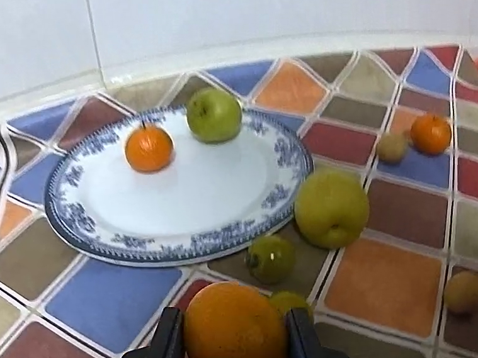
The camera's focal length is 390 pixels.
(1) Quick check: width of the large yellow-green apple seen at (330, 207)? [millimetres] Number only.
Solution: 48
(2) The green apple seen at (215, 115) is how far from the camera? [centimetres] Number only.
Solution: 32.7
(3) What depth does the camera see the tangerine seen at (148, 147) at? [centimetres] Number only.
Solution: 30.5
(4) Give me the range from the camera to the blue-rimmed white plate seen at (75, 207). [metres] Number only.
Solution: 0.280
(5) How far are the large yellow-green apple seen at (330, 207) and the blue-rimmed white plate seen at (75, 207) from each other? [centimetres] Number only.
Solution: 18.8
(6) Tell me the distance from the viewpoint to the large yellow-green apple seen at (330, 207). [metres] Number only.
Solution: 0.225
